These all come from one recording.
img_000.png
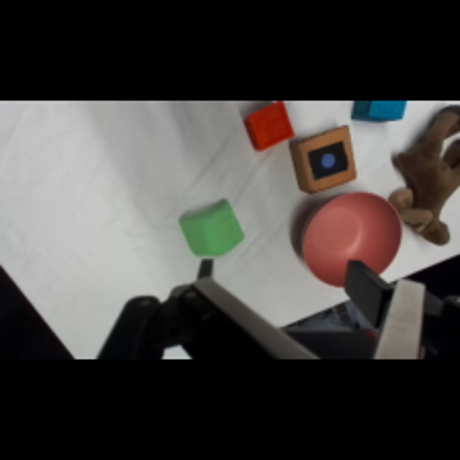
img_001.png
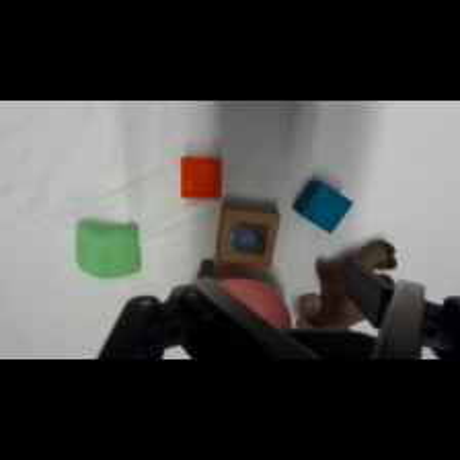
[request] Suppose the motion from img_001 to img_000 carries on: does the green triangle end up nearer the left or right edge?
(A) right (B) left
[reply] A
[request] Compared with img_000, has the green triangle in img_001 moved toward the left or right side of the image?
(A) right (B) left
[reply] B
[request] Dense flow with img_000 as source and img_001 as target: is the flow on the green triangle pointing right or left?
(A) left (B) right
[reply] A
